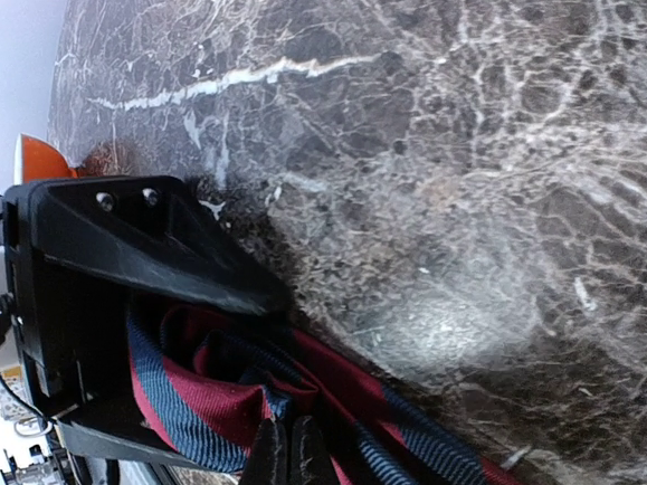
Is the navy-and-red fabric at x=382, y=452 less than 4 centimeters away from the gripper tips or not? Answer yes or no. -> yes
